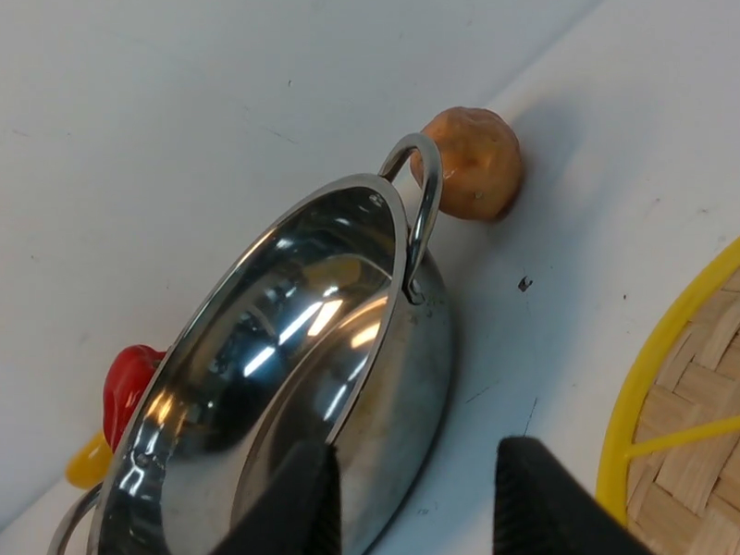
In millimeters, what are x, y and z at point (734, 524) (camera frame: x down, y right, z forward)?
(71, 105, 239)

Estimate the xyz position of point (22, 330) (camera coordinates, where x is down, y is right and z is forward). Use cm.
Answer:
(4.9, -31.8, 77.9)

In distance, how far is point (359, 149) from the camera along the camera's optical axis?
0.642 metres

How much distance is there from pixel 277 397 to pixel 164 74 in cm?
24.3

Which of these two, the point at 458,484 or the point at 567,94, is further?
the point at 567,94

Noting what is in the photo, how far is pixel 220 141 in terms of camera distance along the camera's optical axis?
63.6 centimetres

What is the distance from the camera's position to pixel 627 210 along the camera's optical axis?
406 millimetres

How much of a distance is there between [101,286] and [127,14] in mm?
262

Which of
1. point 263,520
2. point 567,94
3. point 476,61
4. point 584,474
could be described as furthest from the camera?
point 476,61

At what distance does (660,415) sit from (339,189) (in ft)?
0.855

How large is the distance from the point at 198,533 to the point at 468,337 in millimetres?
207

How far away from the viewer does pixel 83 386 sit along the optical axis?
834mm

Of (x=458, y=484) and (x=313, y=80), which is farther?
(x=313, y=80)

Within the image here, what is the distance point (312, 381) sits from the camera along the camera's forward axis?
0.538 metres

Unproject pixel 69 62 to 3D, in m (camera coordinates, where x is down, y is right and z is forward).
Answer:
(-0.150, -0.209, 0.594)

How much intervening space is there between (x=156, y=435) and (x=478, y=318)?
0.231m

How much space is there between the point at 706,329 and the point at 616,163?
0.524ft

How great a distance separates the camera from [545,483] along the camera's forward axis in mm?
98

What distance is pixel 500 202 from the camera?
0.478 meters

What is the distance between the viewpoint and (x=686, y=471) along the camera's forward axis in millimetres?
265

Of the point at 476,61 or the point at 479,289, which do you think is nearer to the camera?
the point at 479,289

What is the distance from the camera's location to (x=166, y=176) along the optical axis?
65.8 cm

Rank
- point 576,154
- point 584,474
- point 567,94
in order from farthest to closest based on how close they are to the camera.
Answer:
point 567,94 → point 576,154 → point 584,474
